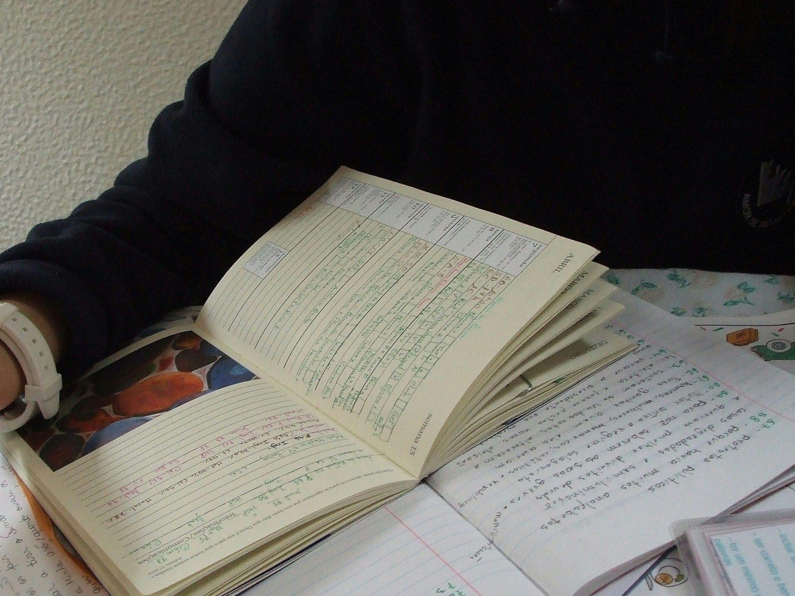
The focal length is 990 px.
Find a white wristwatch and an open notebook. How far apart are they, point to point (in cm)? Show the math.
White wristwatch: at (26, 356), depth ≈ 38.8 cm
Open notebook: at (310, 388), depth ≈ 38.5 cm
Difference across the image ≈ 11.2 cm
Depth difference = 38.8 − 38.5 = 0.3 cm
Straight-line distance = √(difference across the image² + depth difference²) = √(11.2² + 0.3²) = 11.2 cm
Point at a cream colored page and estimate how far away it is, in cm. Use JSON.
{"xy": [387, 304], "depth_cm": 38.5}
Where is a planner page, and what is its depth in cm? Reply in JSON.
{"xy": [193, 462], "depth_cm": 35.3}
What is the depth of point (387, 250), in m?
0.405
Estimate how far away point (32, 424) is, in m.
0.395
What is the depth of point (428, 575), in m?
0.312
